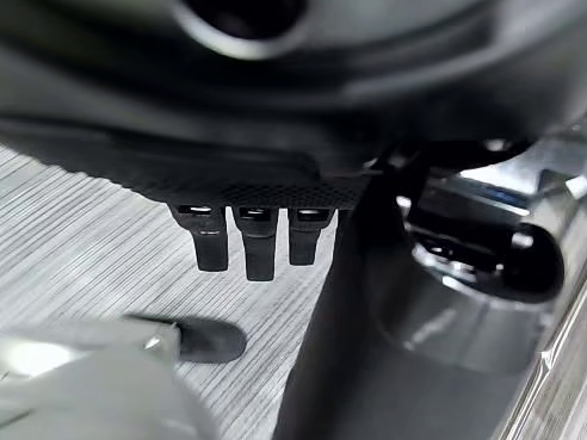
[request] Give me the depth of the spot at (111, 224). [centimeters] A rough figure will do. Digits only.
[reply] 59
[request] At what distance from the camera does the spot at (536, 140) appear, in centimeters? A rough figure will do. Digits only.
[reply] 6
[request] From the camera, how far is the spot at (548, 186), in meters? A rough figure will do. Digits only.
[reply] 0.06
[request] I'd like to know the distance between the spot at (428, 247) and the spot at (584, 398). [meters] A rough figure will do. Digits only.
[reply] 1.05
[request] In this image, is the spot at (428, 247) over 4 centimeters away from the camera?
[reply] yes
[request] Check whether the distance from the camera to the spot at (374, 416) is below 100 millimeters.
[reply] yes
